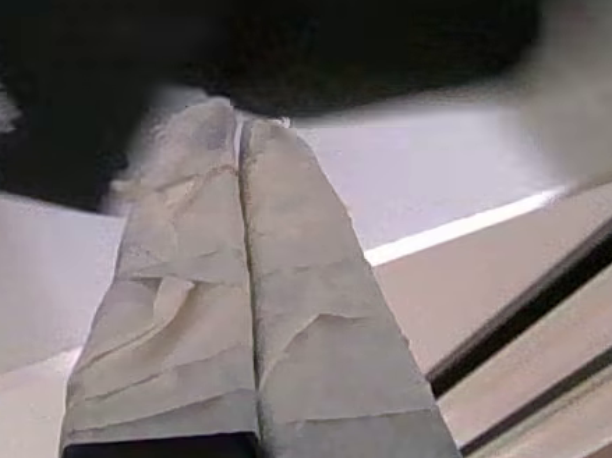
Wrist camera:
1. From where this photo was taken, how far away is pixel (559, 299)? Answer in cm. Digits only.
60.5
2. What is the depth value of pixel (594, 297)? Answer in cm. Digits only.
58.6
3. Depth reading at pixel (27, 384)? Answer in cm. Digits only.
31.9
